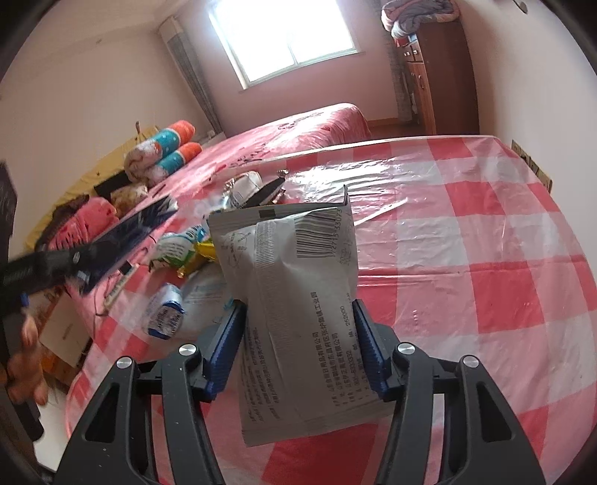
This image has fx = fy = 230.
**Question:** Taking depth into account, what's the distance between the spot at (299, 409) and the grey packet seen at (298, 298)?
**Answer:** 55mm

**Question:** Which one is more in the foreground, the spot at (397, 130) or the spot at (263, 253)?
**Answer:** The spot at (263, 253)

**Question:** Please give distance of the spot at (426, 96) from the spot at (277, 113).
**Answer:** 1812mm

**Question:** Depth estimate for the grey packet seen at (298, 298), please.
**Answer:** 98mm

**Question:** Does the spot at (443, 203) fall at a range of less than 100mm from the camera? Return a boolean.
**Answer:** False

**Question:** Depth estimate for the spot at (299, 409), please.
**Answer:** 89mm

